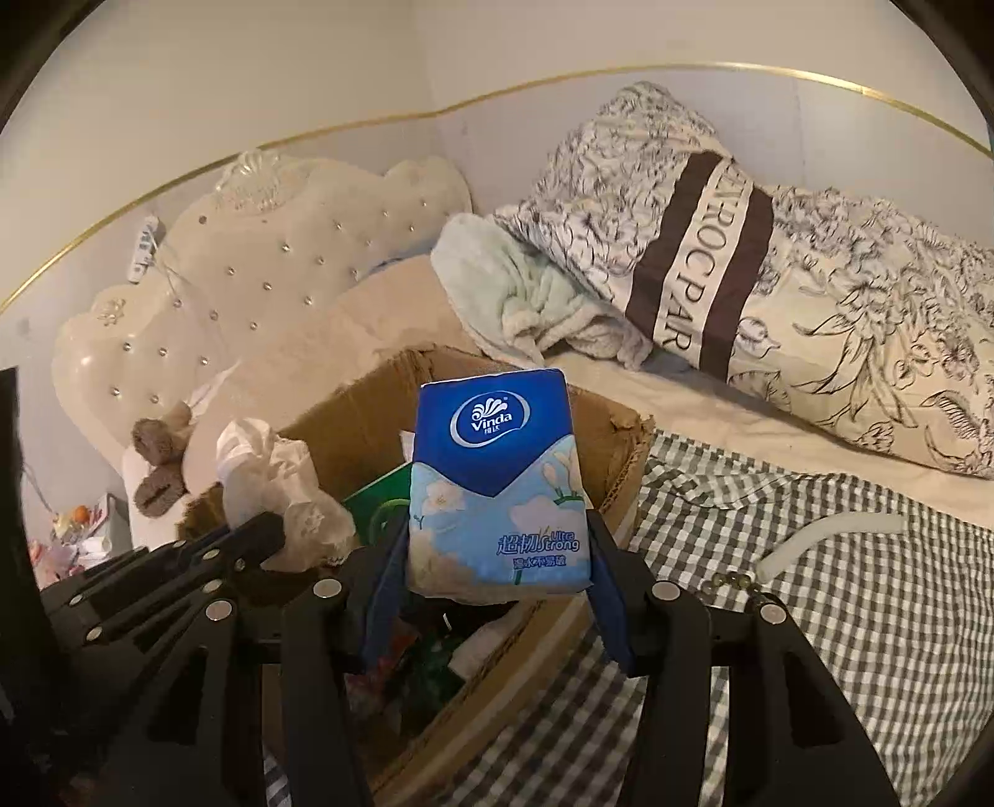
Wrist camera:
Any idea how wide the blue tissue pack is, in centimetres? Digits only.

5.0

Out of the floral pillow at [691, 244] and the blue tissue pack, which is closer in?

blue tissue pack

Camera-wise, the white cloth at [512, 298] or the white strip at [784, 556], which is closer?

white strip

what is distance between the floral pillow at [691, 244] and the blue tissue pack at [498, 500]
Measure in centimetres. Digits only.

38.6

